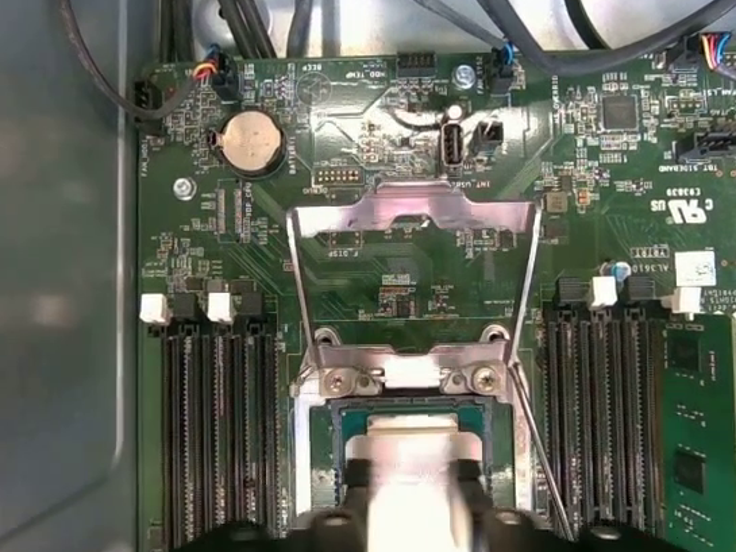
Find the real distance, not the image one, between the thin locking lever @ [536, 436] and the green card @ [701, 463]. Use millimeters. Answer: around 46 mm
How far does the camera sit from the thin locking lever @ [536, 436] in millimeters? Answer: around 170 mm
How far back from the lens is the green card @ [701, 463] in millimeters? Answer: around 146 mm
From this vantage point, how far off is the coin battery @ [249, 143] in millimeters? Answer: around 175 mm
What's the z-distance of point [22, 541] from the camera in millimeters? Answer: around 127 mm
